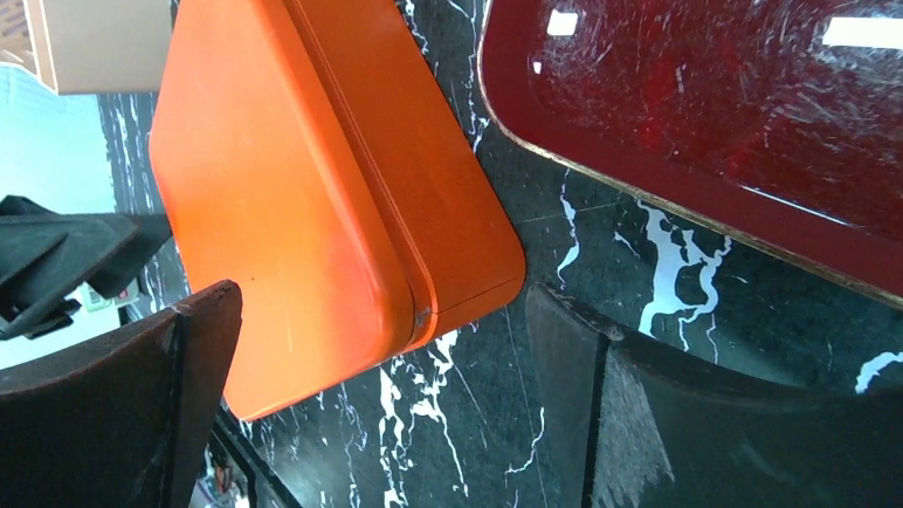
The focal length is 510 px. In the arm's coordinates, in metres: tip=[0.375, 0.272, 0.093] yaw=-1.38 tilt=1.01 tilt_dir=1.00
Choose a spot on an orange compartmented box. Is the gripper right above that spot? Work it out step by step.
Orange compartmented box: pixel (329, 198)
Going straight down, the gripper lands at: (475, 263)
Gap right in the image ≈ -0.032 m
Gap up in the image ≈ 0.024 m
Image right, in the arm's axes = (cos(yaw), sin(yaw)) = (cos(-1.38), sin(-1.38)) = (0.190, -0.982)
Image up, in the arm's axes = (-sin(yaw), cos(yaw)) = (0.982, 0.190)
Move = gap right × image right + gap up × image up = -0.032 × (0.190, -0.982) + 0.024 × (0.982, 0.190) = (0.017, 0.036) m
Goal = tip + move = (0.375, 0.272) + (0.017, 0.036) = (0.392, 0.308) m
Length of the move = √(0.017² + 0.036²) = 0.040 m
Lined up (within 0.02 m)? 0.040 ≥ 0.02, so no
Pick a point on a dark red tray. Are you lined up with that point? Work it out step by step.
Dark red tray: pixel (690, 68)
Going straight down, the gripper lands at: (475, 263)
Gap right in the image ≈ 0.051 m
Gap up in the image ≈ 0.064 m
Image right, in the arm's axes = (cos(yaw), sin(yaw)) = (cos(-1.38), sin(-1.38)) = (0.190, -0.982)
Image up, in the arm's axes = (-sin(yaw), cos(yaw)) = (0.982, 0.190)
Move = gap right × image right + gap up × image up = 0.051 × (0.190, -0.982) + 0.064 × (0.982, 0.190) = (0.073, -0.038) m
Goal = tip + move = (0.375, 0.272) + (0.073, -0.038) = (0.448, 0.234) m
Length of the move = √(0.073² + (-0.038)²) = 0.082 m
Lined up (within 0.02 m)? 0.082 ≥ 0.02, so no
